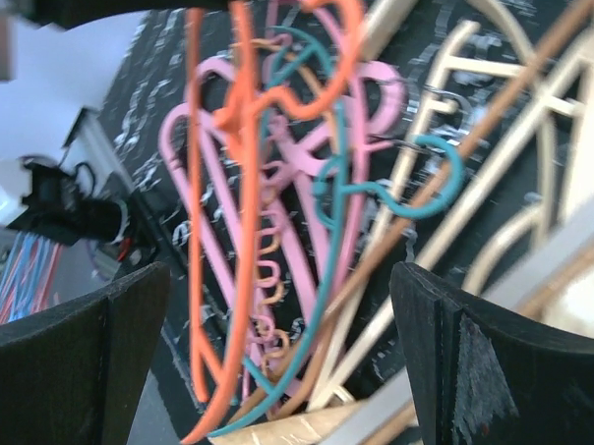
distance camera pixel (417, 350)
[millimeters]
Roughly 120 mm from the viewpoint.
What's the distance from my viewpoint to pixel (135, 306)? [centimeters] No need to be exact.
That's 11 cm.
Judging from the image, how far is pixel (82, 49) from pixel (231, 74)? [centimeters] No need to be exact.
Estimated: 38 cm.
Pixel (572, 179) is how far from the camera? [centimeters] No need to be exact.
Roughly 21 cm from the viewpoint.
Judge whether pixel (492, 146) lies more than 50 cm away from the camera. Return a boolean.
false
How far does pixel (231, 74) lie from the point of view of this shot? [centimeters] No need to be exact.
The camera is 46 cm from pixel (231, 74).
